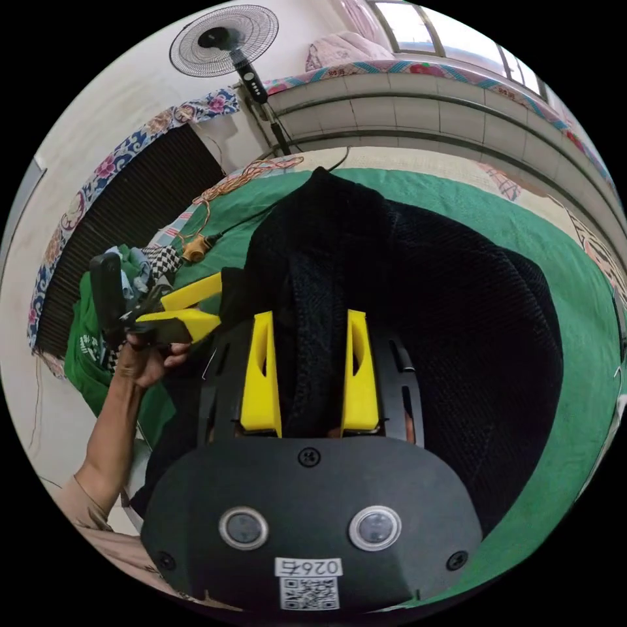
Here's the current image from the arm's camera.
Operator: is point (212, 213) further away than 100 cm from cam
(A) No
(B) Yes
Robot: A
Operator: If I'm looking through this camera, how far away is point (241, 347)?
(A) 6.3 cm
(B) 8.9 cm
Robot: B
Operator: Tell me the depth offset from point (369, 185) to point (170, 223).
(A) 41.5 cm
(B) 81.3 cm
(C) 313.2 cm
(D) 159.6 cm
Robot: A
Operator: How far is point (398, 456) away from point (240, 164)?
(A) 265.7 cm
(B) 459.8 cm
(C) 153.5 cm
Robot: C
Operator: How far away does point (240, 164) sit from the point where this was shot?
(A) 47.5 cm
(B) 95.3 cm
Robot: B
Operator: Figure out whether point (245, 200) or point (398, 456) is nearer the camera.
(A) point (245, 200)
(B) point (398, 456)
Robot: B
